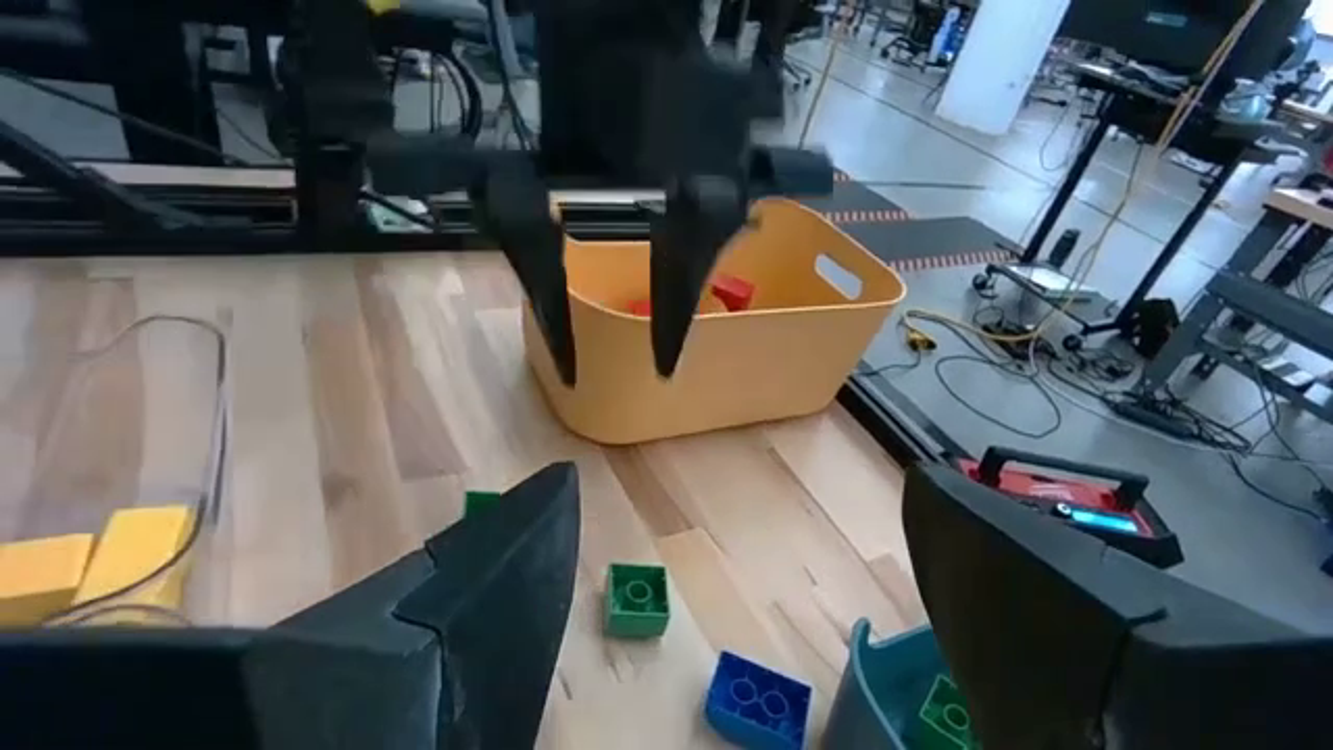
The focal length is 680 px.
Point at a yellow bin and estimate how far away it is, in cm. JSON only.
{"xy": [771, 355], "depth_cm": 45.4}
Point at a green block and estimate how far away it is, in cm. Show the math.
Location: (636, 582)
Edge pixels: (636, 565), (636, 636)
Apparent size = 636 - 565 = 71 px
Real size ≈ 3.6 cm
Depth = focal length * real size / apparent size = 680 * 3.6 / 71 = 34.5 cm
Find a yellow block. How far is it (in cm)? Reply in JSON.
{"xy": [44, 563], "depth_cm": 28.2}
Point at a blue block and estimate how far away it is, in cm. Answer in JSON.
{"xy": [757, 707], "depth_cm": 31.7}
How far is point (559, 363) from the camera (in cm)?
28.3
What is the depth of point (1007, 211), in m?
4.12
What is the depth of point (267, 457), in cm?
39.5
